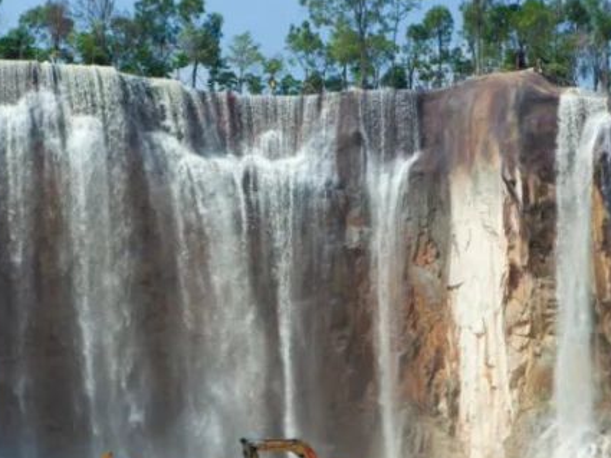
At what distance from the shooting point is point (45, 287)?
7491 centimetres

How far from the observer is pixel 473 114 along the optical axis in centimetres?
7986

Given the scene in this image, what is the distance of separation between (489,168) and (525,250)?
3895 mm

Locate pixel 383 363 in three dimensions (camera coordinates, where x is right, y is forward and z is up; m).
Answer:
(3.21, 79.77, -5.60)

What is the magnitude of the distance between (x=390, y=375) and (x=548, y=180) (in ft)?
33.8

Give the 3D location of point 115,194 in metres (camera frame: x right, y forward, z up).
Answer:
(-7.54, 76.12, 1.37)

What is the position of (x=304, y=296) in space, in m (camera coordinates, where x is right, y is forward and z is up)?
(-0.06, 79.76, -2.80)

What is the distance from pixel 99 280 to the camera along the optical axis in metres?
75.9

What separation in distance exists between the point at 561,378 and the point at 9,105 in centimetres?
2429

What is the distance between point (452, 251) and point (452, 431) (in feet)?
24.5

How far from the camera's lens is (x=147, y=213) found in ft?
254

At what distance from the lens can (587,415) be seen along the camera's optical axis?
7593 cm

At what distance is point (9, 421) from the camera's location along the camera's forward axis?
72776mm

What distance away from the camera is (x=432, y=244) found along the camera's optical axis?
3157 inches

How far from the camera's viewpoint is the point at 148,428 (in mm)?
75574

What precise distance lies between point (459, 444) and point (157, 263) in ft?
46.6

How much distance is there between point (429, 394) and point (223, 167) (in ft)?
41.3

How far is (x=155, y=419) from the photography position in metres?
76.1
